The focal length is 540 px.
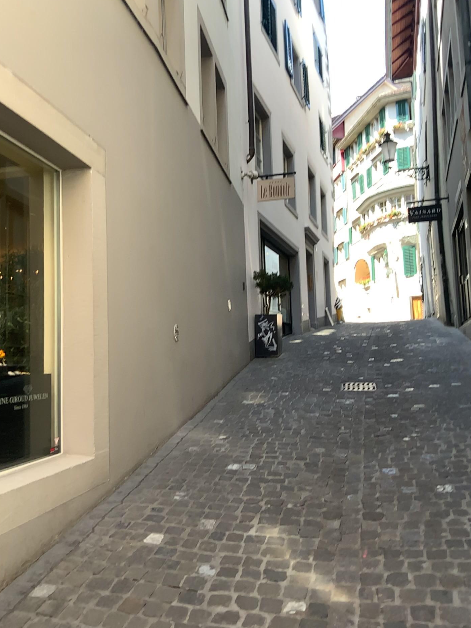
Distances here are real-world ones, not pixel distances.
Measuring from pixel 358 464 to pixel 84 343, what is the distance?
1937mm

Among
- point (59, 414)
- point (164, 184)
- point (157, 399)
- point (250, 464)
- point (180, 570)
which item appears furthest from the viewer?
point (164, 184)

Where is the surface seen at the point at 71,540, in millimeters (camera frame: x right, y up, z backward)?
(-810, -1119, -2675)

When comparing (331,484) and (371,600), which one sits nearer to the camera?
(371,600)

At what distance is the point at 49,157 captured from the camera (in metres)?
3.16

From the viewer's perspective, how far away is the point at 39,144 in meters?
2.99

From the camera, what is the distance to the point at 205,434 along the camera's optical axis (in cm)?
447

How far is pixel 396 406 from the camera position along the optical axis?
485 cm

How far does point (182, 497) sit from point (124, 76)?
115 inches

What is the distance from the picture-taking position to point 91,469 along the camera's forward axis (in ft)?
10.1

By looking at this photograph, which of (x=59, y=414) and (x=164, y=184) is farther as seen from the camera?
(x=164, y=184)

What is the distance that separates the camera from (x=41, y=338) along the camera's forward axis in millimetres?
3263

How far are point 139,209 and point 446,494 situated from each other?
2.79 m

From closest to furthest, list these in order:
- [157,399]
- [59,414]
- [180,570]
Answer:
[180,570]
[59,414]
[157,399]

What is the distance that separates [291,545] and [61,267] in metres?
2.04

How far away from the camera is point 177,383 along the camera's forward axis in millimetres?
4701

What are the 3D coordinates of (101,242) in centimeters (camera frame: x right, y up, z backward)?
(-82, 44, -332)

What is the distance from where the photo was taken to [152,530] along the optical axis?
276 centimetres

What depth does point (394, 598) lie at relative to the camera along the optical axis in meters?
2.09

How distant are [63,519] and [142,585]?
712 millimetres

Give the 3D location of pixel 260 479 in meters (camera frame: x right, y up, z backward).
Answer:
(0.16, -1.05, -3.42)

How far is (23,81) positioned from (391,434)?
11.1ft
